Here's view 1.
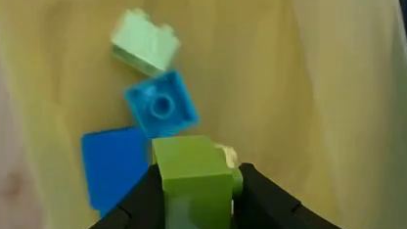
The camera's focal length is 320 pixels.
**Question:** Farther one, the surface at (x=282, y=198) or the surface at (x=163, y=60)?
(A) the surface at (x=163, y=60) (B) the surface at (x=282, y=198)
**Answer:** A

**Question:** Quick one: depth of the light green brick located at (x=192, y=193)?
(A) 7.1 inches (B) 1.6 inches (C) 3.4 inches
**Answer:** C

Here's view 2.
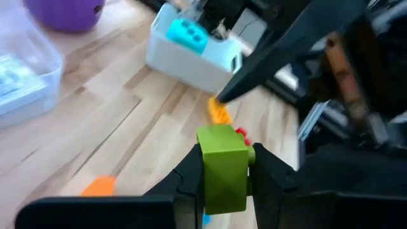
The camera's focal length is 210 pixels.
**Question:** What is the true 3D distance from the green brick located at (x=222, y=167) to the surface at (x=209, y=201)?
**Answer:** 0.7 inches

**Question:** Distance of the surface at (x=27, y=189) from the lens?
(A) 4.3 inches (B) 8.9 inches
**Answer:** B

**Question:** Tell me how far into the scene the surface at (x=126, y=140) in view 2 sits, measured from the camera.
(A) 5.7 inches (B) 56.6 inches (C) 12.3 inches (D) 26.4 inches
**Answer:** C

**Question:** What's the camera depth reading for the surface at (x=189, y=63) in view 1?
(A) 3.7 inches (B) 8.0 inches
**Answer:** B

